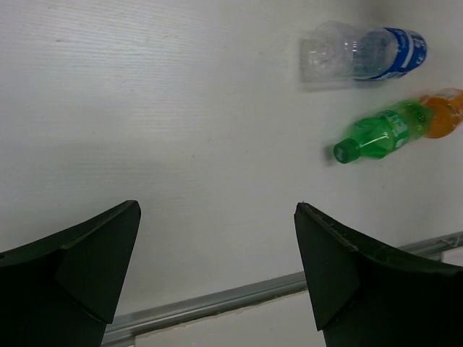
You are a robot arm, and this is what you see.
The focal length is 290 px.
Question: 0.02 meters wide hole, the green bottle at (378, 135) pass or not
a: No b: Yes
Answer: a

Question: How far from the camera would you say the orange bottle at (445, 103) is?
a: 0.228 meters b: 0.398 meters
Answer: b

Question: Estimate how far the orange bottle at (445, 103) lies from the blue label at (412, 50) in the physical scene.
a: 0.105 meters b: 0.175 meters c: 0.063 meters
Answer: a

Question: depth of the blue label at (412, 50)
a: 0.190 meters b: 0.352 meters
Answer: b

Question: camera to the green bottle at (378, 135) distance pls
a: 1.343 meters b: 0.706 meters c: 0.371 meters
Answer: c

